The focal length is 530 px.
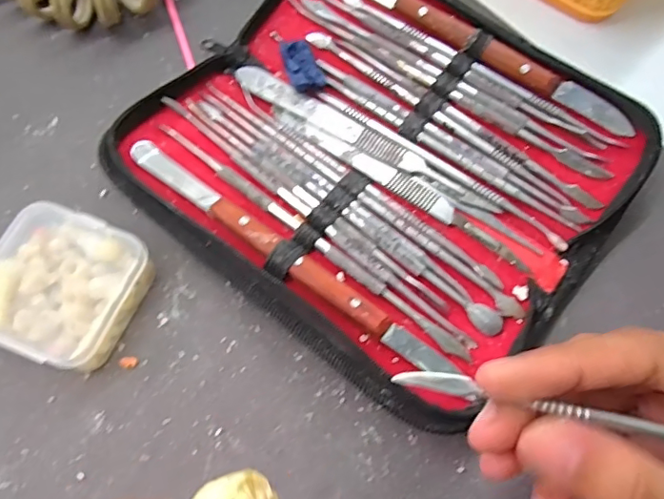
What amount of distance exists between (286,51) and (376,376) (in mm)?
156

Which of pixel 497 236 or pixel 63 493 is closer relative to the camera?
pixel 63 493

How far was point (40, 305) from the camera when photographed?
0.689 feet

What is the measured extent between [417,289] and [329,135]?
0.085m

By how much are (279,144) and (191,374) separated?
107mm

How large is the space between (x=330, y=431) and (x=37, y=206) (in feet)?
0.481

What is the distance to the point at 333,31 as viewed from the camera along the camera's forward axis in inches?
10.34

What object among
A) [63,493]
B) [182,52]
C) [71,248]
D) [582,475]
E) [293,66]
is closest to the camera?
[582,475]

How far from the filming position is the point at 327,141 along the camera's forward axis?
0.808ft

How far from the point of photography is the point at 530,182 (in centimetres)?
23.3

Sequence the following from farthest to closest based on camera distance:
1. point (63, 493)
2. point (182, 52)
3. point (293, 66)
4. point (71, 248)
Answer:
point (182, 52) > point (293, 66) > point (71, 248) > point (63, 493)

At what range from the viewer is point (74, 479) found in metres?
0.197

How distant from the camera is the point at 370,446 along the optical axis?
20.0 centimetres

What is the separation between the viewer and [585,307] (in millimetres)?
223

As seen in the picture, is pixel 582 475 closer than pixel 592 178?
Yes

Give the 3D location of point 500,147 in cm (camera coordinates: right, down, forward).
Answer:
(7.7, -4.6, 23.8)

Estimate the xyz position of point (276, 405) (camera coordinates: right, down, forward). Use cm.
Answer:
(-2.1, 5.9, 20.3)

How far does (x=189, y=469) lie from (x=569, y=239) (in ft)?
0.587

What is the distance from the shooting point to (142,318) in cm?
22.1

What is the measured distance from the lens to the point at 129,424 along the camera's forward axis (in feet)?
0.672

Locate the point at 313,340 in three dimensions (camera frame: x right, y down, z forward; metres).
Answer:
(-0.007, 0.034, 0.202)

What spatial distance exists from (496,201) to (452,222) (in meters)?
0.023
